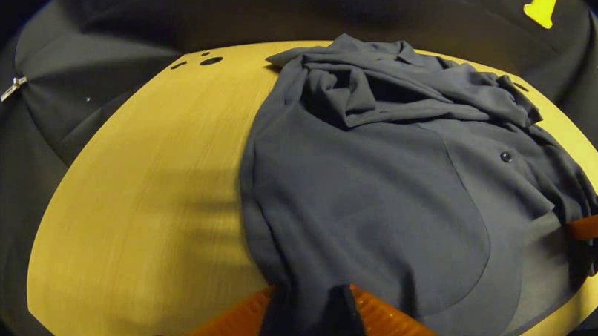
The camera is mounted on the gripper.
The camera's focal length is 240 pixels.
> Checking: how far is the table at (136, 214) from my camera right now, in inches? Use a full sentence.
From the lens, the table at (136, 214) is about 7.3 inches away.
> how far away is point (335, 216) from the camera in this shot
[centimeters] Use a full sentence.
The distance from the camera to point (335, 216) is 16.6 centimeters.
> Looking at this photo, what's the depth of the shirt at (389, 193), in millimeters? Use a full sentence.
The shirt at (389, 193) appears at a camera distance of 178 millimeters.
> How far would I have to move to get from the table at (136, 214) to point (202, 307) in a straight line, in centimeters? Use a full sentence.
In the real scene, the table at (136, 214) and point (202, 307) are separated by 12.3 centimeters, point to point.
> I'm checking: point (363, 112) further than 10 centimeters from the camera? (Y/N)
Y
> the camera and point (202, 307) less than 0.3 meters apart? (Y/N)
Y
